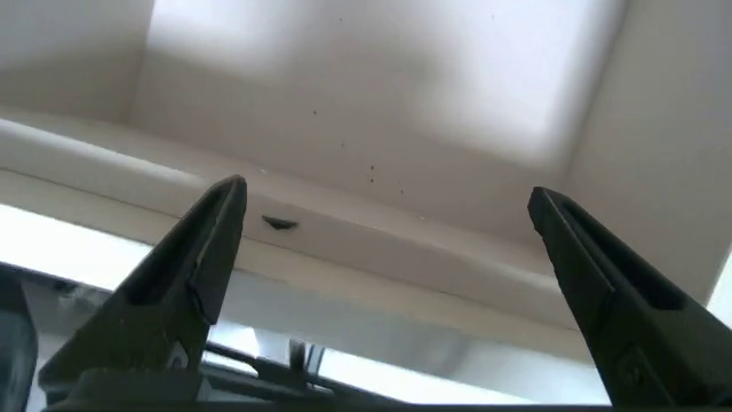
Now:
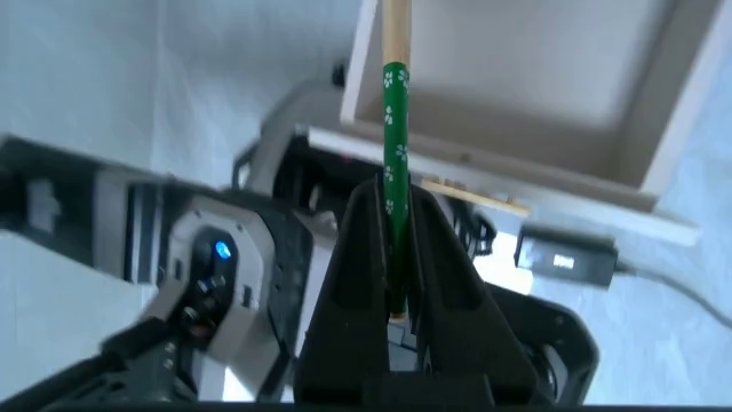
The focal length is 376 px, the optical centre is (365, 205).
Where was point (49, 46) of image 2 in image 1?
out of view
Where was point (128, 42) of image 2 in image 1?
out of view
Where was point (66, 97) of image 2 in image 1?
out of view
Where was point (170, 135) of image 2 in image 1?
out of view
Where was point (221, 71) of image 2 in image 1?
out of view
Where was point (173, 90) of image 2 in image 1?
out of view
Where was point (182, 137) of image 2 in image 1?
out of view
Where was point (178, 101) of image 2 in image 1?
out of view
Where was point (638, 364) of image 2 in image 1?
out of view
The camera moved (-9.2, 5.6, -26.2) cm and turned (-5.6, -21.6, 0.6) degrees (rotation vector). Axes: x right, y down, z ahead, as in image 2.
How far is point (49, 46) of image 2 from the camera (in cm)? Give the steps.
Same point in image 1: out of view, so can't triangulate
Estimated depth ≈ 87.3 cm
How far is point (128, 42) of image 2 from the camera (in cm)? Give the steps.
Same point in image 1: out of view, so can't triangulate
Estimated depth ≈ 103.3 cm
